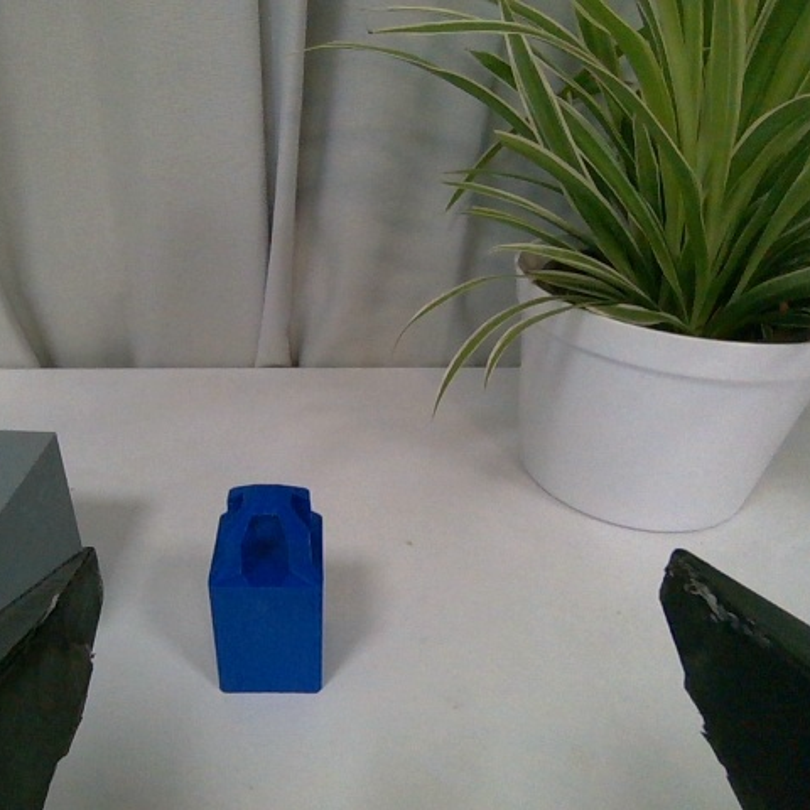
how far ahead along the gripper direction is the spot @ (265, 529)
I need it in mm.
Approximately 143 millimetres
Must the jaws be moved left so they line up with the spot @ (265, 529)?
Yes
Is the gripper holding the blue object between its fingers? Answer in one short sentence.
No, the blue object is standing on the white surface without the fingers touching it.
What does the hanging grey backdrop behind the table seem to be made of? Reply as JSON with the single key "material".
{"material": "fabric"}
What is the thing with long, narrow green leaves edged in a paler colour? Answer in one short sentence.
It is a potted plant that looks like a spider plant.
